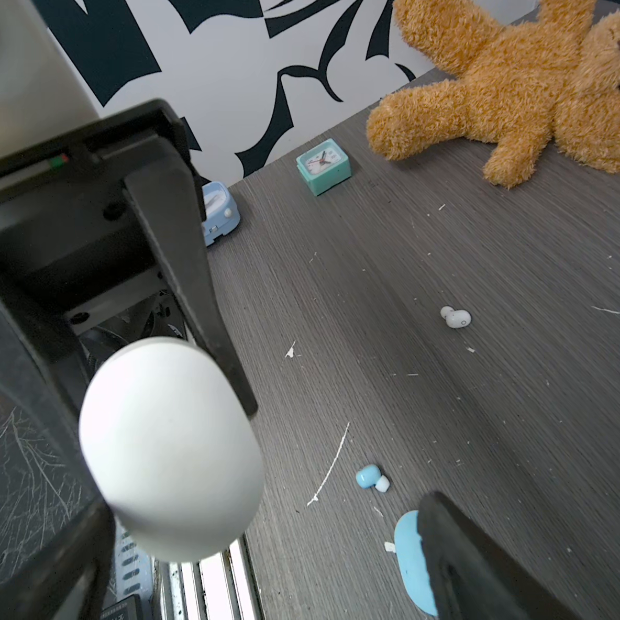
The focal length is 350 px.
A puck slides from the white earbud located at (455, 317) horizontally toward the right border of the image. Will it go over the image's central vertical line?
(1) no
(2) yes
(1) no
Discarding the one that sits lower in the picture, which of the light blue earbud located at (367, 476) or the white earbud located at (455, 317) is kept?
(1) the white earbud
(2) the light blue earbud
(1) the white earbud
